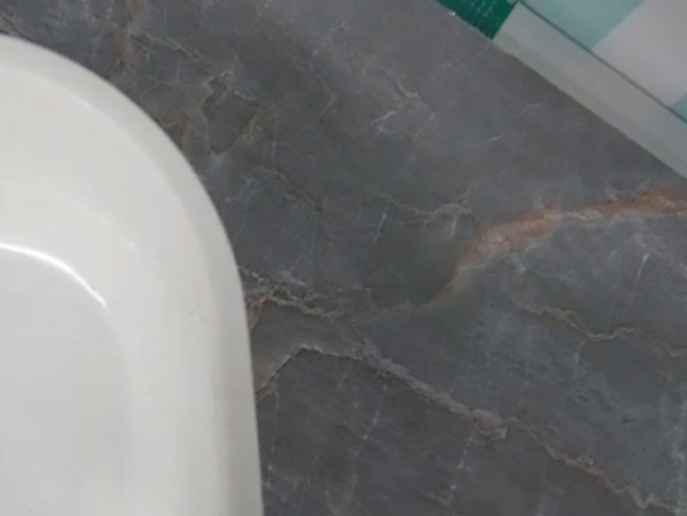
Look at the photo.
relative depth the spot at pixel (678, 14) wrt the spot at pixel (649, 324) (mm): 33
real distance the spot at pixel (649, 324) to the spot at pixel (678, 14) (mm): 91
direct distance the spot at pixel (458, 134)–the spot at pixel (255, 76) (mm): 58
